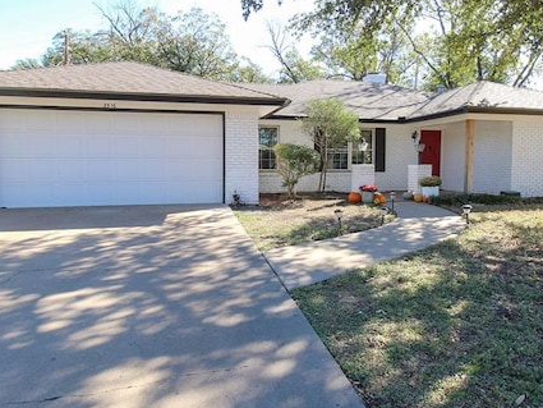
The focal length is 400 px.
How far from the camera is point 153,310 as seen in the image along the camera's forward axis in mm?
3825

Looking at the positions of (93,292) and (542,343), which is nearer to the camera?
(542,343)

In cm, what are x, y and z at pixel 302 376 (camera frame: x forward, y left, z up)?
(271, -20, -114)

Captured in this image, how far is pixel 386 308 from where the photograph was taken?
12.4ft

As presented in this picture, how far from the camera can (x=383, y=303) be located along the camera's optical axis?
154 inches

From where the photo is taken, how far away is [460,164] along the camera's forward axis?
44.6 feet

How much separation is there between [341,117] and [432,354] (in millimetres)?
8862

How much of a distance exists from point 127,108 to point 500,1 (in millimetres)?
9619

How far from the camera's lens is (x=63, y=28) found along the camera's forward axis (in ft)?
92.2

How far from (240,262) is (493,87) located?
40.1ft

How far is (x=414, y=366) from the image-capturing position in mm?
2813

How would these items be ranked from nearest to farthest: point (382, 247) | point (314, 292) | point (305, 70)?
point (314, 292)
point (382, 247)
point (305, 70)

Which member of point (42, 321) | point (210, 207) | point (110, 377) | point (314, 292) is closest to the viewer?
point (110, 377)

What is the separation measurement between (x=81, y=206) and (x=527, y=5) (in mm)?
11572

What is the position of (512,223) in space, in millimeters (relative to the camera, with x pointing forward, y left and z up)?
(7994, -4834, -381)

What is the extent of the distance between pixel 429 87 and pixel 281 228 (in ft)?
84.2

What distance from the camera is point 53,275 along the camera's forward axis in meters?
4.83

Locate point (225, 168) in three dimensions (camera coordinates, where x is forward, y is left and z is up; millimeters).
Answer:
(10415, 1177, 925)

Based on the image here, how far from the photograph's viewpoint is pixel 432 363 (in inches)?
112

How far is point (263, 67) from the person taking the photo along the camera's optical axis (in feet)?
100

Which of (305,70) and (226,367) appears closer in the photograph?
(226,367)

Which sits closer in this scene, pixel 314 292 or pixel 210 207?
pixel 314 292

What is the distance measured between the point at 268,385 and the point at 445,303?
7.06 feet
